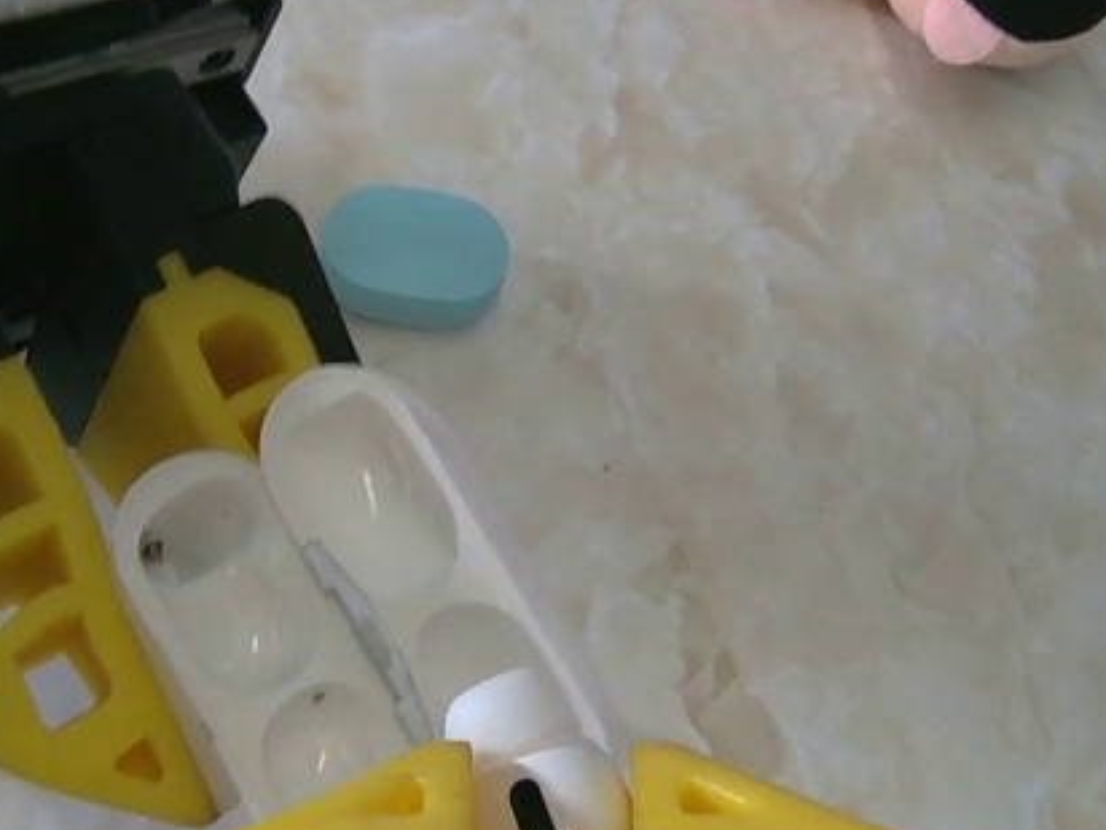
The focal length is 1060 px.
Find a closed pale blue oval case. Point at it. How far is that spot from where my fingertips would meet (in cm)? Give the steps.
Where the fingertips would meet: pixel (547, 805), depth ≈ 9.3 cm
Closed pale blue oval case: pixel (414, 256), depth ≈ 33.0 cm
Forward = object depth - fingertip depth = 33.0 - 9.3 = 23.7 cm
Right of the fingertips ≈ -4.0 cm
Down from the fingertips ≈ -8.2 cm
Total distance = √(forward² + right² + down²) = √(23.7² + (-4.0)² + (-8.2)²) = 25.4 cm
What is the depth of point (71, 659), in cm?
12.6
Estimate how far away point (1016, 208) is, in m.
0.430
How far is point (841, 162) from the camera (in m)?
0.419
